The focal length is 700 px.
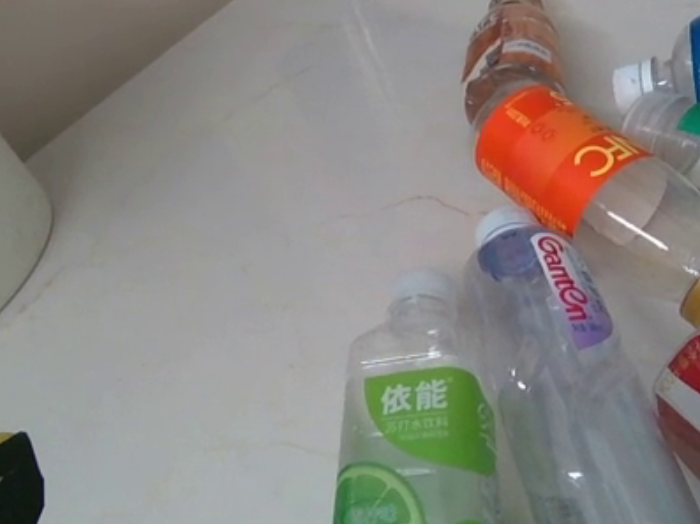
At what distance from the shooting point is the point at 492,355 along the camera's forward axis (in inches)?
10.96

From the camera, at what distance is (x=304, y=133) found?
0.511 m

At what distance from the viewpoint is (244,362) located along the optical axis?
1.266ft

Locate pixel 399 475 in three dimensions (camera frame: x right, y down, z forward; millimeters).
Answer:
(17, 74, 246)

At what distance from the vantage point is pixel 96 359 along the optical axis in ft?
1.418

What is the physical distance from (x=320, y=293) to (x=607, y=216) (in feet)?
0.549

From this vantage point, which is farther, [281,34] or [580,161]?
[281,34]

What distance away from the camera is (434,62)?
19.99 inches

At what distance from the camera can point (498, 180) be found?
348mm

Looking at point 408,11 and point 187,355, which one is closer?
point 187,355

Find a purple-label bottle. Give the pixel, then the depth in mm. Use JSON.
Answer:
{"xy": [580, 434], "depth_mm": 243}

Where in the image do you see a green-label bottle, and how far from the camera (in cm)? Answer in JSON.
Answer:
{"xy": [417, 487], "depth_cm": 24.1}

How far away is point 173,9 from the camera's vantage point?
75.0cm

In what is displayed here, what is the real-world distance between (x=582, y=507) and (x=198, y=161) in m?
0.398

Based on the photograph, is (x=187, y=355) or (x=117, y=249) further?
(x=117, y=249)

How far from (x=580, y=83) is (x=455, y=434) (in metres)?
0.276

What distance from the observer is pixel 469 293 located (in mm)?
320

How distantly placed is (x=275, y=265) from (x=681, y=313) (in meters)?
0.233

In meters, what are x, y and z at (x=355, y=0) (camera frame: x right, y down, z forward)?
(0.005, -0.240, 0.622)
